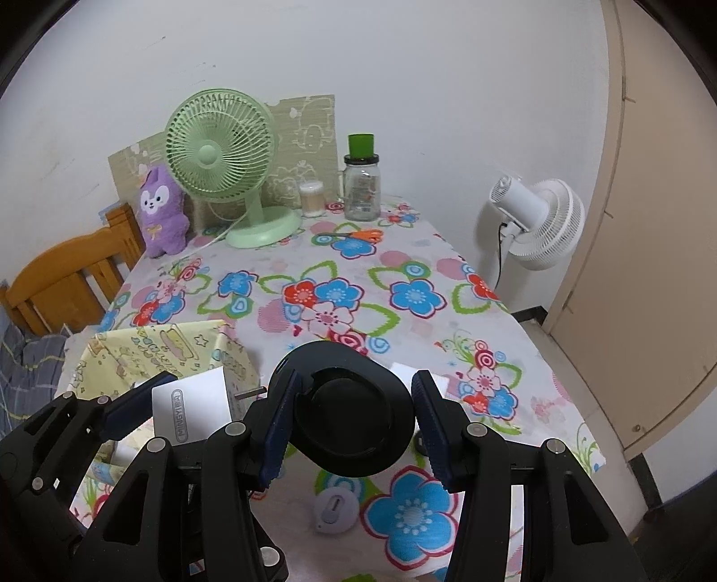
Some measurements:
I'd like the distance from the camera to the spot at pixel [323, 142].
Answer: It's roughly 56.9 centimeters from the lens.
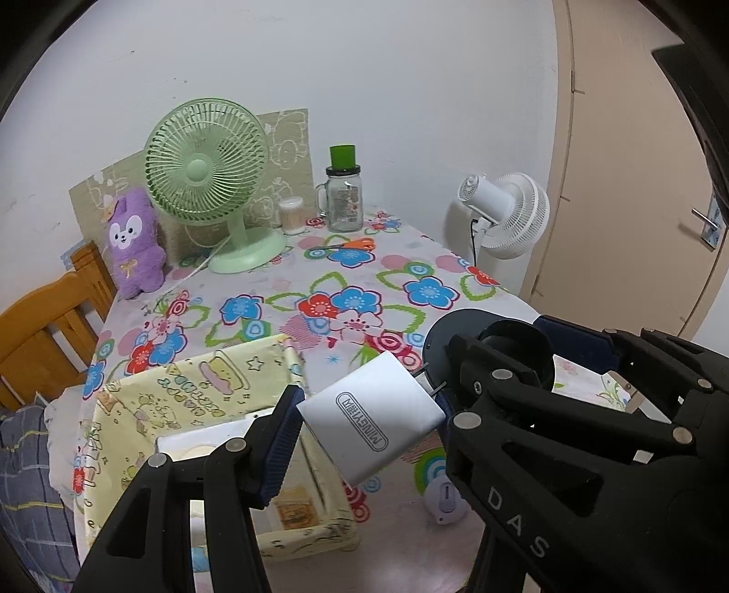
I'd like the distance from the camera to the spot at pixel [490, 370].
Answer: It's roughly 9.3 centimeters from the lens.
